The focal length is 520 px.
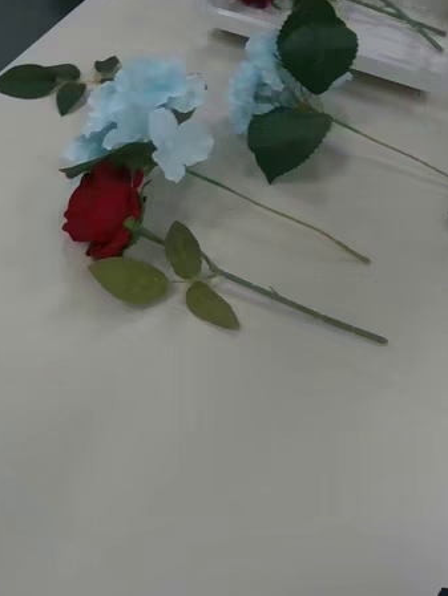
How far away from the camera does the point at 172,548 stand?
34.7cm

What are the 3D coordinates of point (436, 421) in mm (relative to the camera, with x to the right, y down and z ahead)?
(178, 104, 435)

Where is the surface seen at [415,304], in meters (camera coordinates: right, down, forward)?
(0.183, 0.007, 0.506)

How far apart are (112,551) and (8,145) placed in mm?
437

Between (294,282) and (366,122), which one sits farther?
(366,122)

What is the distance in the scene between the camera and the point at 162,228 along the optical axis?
20.60 inches

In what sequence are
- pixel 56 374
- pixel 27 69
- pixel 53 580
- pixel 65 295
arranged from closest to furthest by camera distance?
pixel 53 580
pixel 56 374
pixel 65 295
pixel 27 69

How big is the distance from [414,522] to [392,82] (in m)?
0.58

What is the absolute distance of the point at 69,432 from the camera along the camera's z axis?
0.39 m

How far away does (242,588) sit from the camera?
0.34 m

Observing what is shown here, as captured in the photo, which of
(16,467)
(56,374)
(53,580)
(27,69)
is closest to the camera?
(53,580)

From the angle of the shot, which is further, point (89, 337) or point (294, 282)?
point (294, 282)

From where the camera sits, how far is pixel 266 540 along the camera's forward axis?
1.179 ft

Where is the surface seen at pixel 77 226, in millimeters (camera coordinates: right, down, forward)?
(-127, -62, 455)

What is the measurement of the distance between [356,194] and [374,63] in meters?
0.21

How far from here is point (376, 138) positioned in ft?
2.15

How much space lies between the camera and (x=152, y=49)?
2.323 ft

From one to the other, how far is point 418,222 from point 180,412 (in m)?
0.34

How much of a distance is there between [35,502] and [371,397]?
28.0 centimetres

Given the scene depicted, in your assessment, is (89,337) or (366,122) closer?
(89,337)

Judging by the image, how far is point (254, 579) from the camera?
0.34 m

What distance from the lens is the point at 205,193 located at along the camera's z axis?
1.842ft

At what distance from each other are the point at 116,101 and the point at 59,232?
0.432ft
